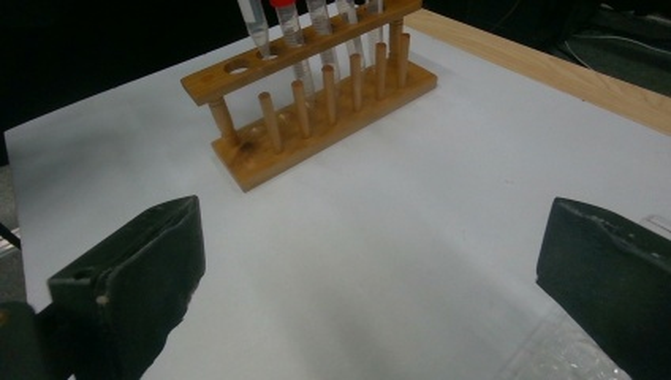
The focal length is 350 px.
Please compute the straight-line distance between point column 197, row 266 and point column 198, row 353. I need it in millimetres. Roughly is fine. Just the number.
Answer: 169
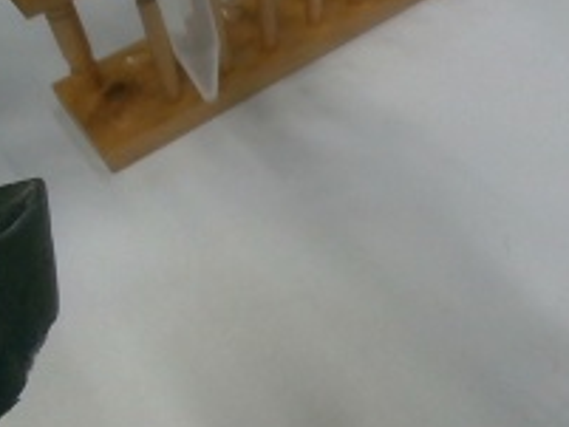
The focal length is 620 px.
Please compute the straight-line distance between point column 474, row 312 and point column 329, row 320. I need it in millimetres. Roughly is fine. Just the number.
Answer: 56
